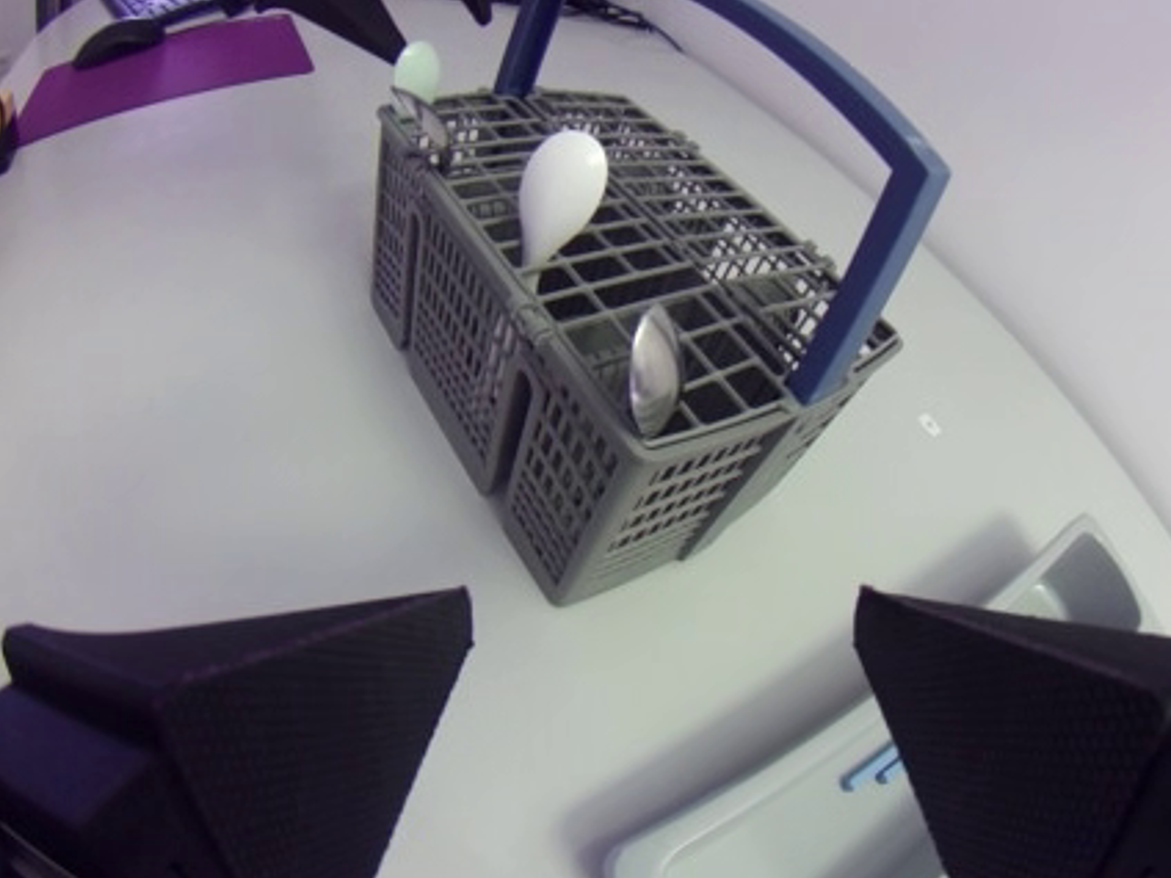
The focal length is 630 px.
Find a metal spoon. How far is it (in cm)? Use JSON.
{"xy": [655, 360], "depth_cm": 15.7}
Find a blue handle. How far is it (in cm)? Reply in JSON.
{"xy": [921, 172], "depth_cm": 14.5}
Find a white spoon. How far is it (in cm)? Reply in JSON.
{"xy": [564, 169], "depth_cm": 18.2}
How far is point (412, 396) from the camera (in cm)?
29.4
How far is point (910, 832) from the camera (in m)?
0.235
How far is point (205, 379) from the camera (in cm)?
25.3
